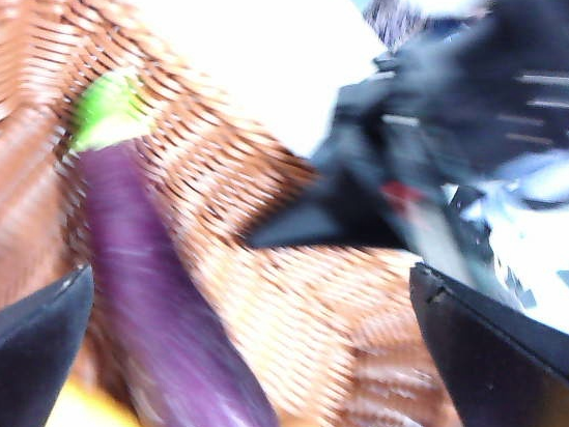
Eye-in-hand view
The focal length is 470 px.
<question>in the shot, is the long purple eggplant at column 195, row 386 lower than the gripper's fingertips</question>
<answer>Yes.</answer>
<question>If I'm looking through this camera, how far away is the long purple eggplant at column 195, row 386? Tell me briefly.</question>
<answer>9.8 centimeters from the camera.</answer>
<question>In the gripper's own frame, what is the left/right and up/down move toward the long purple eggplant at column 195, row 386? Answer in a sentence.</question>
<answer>Go 1.2 centimeters left and 0.2 centimeters down.</answer>
